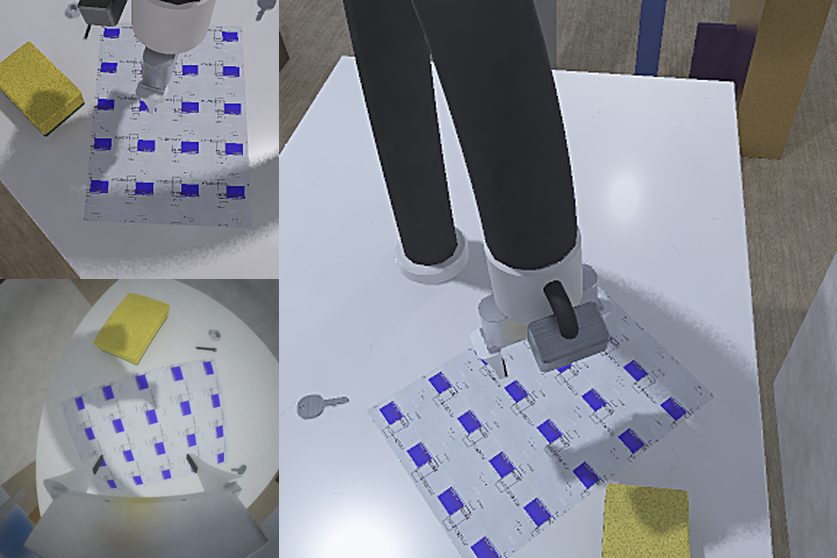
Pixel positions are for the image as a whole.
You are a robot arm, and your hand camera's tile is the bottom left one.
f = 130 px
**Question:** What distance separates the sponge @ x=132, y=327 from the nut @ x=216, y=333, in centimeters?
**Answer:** 15

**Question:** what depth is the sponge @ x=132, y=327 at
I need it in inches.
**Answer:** 6

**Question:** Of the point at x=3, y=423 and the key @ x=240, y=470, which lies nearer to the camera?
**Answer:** key @ x=240, y=470

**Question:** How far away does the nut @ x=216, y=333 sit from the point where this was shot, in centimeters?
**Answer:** 16

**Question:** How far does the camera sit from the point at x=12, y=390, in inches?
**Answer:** 12

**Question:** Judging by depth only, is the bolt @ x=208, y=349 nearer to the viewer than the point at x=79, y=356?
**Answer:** yes

